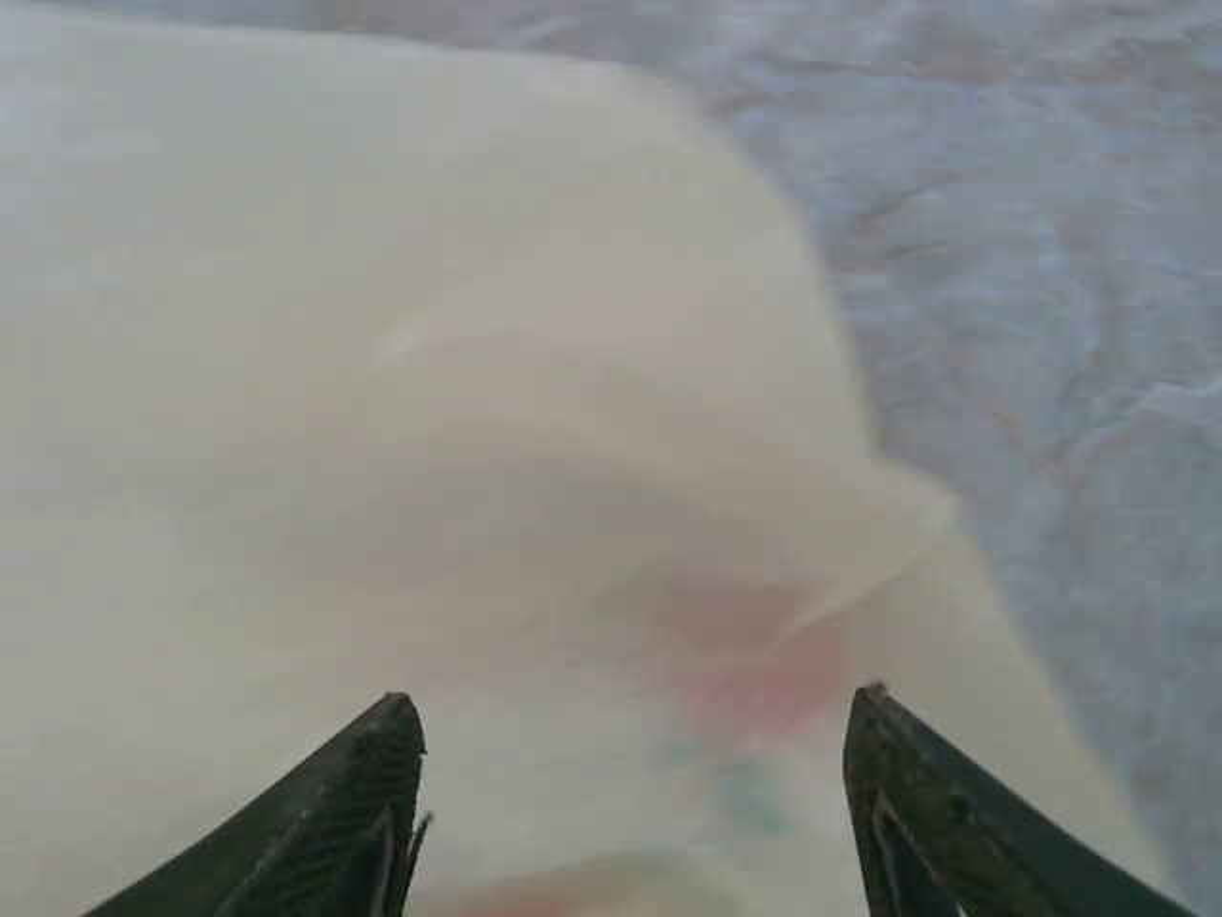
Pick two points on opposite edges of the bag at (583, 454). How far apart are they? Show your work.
Physical size ≈ 20.6 cm
Edges: (582, 867), (584, 63)
Apparent size = √((584 - 582)² + (867 - 63)²) = 804 px
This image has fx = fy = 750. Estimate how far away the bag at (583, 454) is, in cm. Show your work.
Depth = focal length · physical size / apparent size = 750 · 20.6 / 804 = 19.2 cm
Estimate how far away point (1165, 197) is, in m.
0.191
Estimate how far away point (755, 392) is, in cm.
18.4
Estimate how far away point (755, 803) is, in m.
0.161
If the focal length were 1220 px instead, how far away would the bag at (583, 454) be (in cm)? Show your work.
Depth = focal length · physical size / apparent size = 1220 · 20.6 / 804 = 31.3 cm
